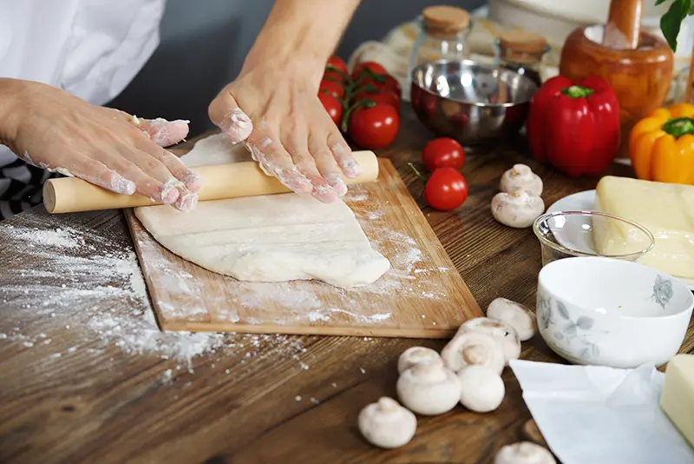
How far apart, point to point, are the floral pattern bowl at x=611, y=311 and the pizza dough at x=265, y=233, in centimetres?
34.9 centimetres
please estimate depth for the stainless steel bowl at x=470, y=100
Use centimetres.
151.8 centimetres
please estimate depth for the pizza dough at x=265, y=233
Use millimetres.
1224 millimetres
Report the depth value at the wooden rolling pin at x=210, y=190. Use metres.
1.262 metres
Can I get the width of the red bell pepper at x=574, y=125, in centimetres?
11.0 centimetres
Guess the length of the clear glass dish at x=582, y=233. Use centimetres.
12.0 centimetres
